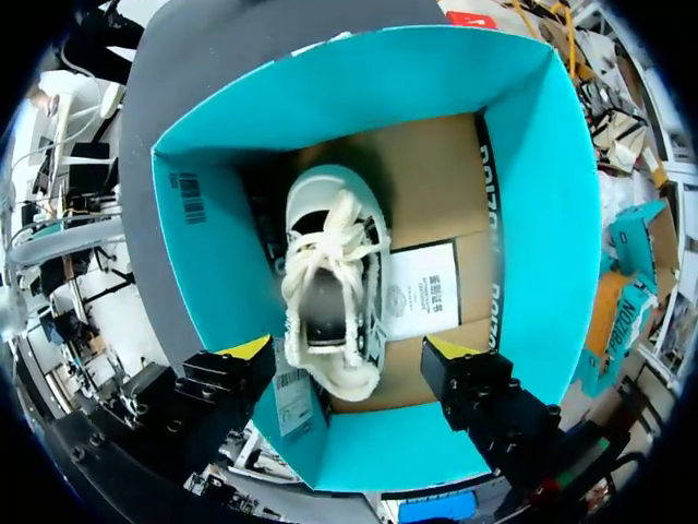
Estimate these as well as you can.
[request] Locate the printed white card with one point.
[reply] (423,290)
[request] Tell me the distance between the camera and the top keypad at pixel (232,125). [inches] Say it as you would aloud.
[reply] Top keypad not visible.
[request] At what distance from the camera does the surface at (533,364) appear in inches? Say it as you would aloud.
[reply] Six inches.
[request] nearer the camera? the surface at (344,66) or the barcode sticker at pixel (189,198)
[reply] The surface at (344,66).
